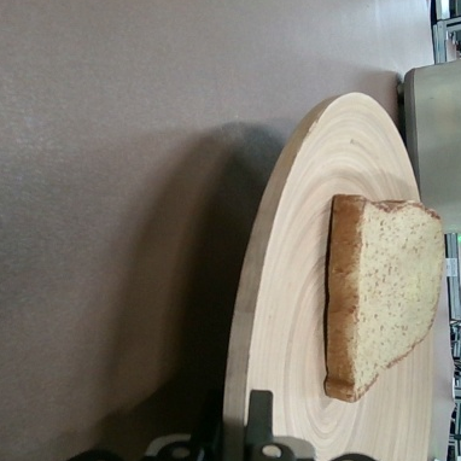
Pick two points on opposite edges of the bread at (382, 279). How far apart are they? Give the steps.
Actual span ≈ 10.6 cm
Edges: (373, 383), (390, 200)
Span in the image = √((390 - 373)² + (383 - 200)²) = 184 px
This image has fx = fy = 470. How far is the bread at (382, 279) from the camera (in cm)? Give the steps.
Depth = focal length · actual span / span in the image = 470 · 10.6 / 184 = 27.1 cm
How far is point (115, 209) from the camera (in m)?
0.15
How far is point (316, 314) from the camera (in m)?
0.25
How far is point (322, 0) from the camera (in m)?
0.36
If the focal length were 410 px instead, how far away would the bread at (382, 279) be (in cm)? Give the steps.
Depth = focal length · actual span / span in the image = 410 · 10.6 / 184 = 23.6 cm
